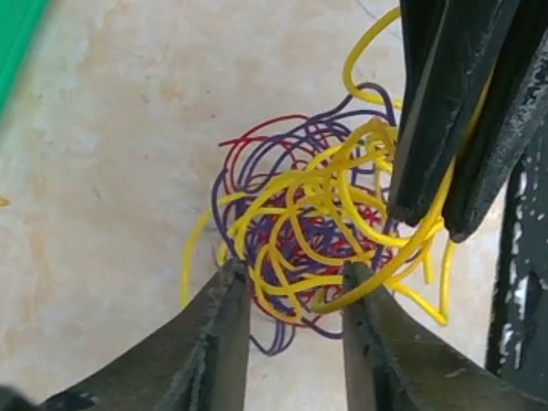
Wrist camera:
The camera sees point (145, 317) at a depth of 0.350 metres.
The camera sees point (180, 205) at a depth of 0.367 metres.
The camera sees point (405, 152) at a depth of 0.110 metres.
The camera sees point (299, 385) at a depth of 0.351 metres.
